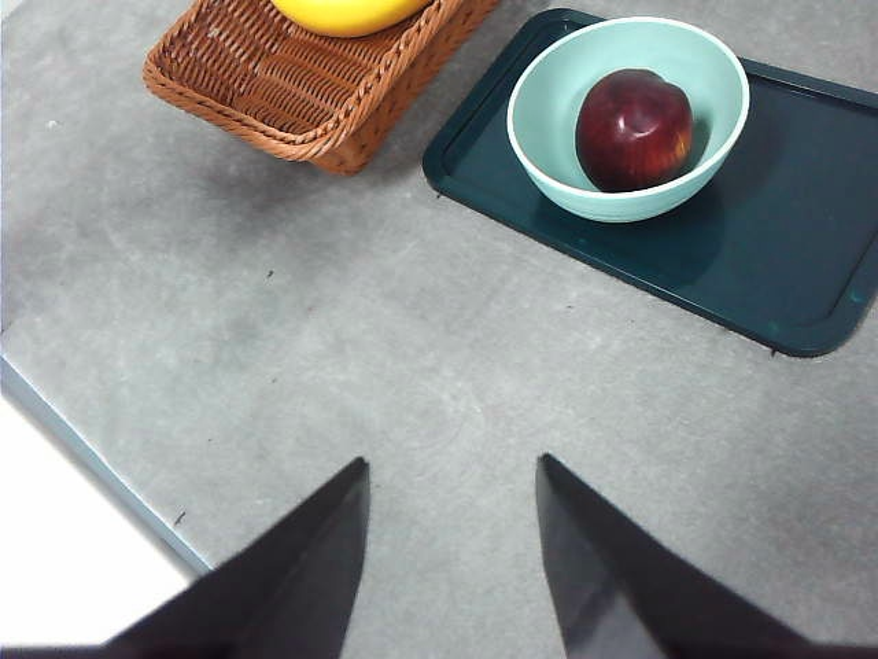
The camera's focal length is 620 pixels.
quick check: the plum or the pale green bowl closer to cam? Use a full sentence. The plum and the pale green bowl differ in depth, and the closer of them is the plum.
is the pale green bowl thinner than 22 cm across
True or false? True
